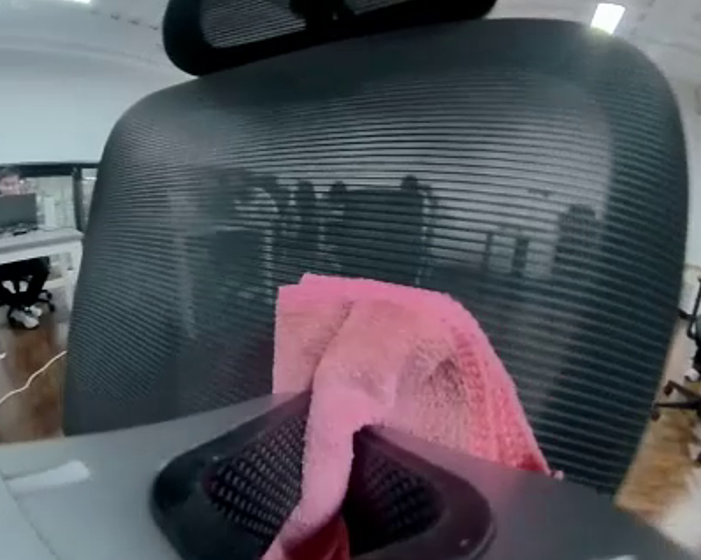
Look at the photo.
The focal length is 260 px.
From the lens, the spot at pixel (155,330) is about 16.9 centimeters away.
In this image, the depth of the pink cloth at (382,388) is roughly 9.9 centimeters.
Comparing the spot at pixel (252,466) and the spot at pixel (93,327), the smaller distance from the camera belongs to the spot at pixel (252,466).
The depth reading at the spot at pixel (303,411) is 9.5 centimeters.
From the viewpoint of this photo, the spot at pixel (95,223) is 20.7 centimeters away.
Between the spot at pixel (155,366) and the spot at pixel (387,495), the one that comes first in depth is the spot at pixel (387,495).
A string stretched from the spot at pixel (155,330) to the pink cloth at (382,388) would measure 17.4 centimeters.
